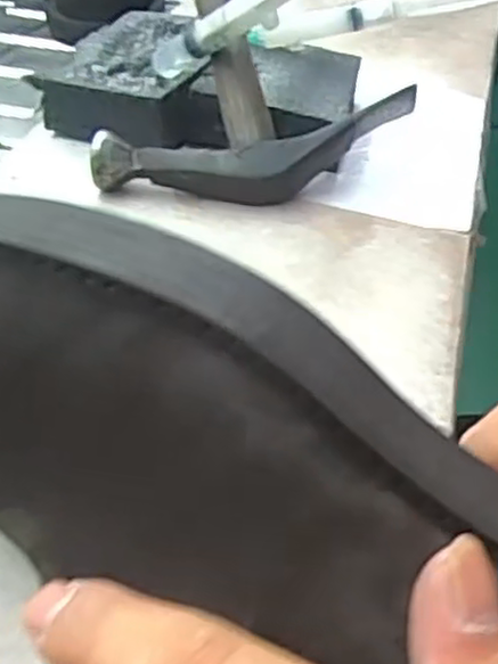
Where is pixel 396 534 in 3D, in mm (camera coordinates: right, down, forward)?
(32, 44, 177)

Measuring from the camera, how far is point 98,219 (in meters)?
0.211

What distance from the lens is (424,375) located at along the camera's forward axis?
0.323 metres

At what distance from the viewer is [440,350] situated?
0.335 meters

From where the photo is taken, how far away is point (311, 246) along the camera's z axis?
1.288ft

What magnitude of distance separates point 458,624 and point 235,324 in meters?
0.082

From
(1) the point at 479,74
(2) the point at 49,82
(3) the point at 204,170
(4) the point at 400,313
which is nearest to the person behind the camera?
(4) the point at 400,313

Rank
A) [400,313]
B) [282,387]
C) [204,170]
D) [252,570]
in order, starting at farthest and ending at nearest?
[204,170] > [400,313] > [282,387] > [252,570]

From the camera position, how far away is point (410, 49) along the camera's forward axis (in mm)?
572

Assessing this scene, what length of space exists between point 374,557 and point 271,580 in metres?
0.022

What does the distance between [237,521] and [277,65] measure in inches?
14.35

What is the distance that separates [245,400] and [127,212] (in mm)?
253

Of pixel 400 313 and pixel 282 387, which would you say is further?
pixel 400 313

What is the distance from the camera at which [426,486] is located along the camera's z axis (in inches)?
7.24

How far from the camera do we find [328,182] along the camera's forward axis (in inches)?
17.25

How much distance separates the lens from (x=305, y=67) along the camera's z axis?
0.483 meters

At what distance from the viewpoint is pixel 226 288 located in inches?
7.83

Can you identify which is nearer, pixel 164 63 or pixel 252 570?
pixel 252 570

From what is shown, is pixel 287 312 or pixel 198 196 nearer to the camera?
pixel 287 312

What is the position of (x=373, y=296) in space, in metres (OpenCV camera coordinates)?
(0.056, -0.016, 0.365)

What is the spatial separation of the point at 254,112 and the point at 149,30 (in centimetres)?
14.1

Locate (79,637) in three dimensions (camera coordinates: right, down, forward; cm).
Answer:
(-3.3, 5.9, 16.6)

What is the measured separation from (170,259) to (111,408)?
0.039 metres
